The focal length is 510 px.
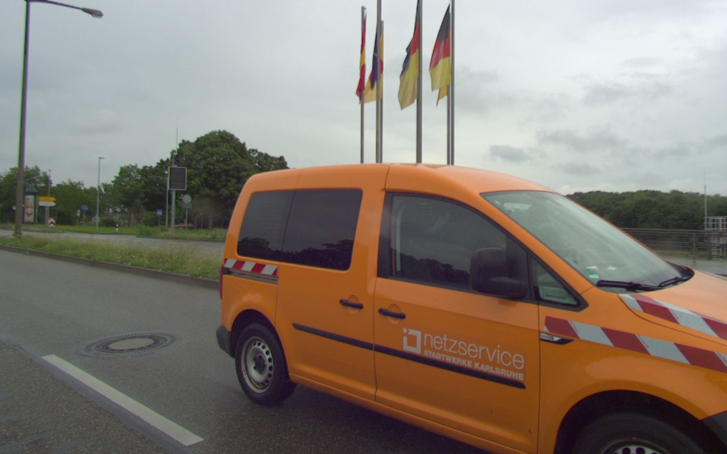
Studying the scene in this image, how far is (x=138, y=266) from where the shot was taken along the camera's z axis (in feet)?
38.9

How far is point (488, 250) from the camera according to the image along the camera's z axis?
12.4ft

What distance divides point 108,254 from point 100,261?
1.39 feet

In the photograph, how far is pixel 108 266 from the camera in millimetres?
12656

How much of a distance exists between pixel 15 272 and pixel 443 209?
11850 millimetres

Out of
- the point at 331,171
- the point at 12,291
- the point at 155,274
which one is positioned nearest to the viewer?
the point at 331,171

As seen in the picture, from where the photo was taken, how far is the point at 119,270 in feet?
40.1

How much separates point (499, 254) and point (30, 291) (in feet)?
28.6

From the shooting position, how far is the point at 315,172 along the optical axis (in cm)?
412

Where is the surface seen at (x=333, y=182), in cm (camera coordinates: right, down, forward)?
(-22, -34, 399)

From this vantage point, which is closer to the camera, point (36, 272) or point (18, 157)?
point (36, 272)

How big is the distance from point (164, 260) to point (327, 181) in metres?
9.43

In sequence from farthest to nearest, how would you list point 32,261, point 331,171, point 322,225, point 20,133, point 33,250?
point 20,133 → point 33,250 → point 32,261 → point 331,171 → point 322,225

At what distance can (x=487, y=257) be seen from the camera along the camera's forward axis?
3.91m

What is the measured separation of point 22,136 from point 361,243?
21.3 metres

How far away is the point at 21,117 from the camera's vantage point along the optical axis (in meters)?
20.5

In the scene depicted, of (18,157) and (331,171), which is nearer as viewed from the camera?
(331,171)

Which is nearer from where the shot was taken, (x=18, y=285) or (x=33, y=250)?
(x=18, y=285)

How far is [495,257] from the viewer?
3968 mm

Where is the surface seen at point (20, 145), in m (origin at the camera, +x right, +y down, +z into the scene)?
(-13.71, -3.20, 20.51)

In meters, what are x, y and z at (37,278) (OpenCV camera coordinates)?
(-6.79, 1.04, 10.83)

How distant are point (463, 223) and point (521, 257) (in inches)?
31.7

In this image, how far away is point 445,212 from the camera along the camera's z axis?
4.52 meters
